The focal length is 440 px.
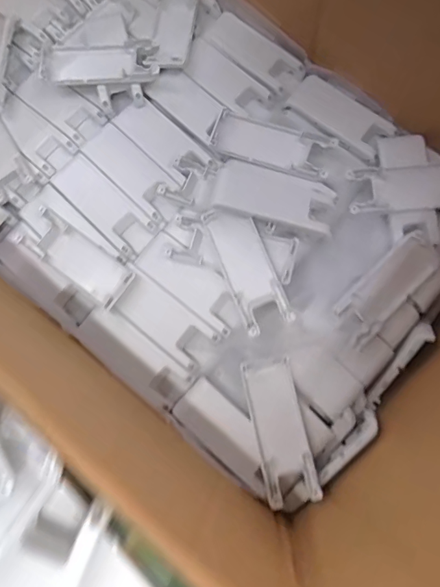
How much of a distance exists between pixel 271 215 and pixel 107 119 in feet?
0.599

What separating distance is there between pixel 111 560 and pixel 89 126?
0.355 metres

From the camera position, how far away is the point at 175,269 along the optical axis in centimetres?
36.7

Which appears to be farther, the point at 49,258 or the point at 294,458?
the point at 49,258

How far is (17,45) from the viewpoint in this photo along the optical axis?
0.435 meters

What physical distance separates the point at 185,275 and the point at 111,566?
0.733ft

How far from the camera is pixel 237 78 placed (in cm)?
40.3

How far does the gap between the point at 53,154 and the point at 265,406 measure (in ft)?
0.943

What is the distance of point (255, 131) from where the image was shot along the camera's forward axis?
15.14 inches

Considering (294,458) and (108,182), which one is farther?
(108,182)

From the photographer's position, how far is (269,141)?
1.257 feet

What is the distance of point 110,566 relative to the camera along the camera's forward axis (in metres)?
0.186

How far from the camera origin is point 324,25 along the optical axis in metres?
0.415

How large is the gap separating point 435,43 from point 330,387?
0.941 ft

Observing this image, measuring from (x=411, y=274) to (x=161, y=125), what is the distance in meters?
0.252

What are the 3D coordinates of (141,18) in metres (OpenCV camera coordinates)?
(-0.075, -0.263, 0.420)

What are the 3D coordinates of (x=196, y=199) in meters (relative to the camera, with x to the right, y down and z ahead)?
(-0.020, -0.081, 0.378)

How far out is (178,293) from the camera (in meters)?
0.363

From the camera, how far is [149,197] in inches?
14.97

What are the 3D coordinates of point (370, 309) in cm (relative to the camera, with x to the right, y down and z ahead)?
(12.0, 1.3, 35.2)
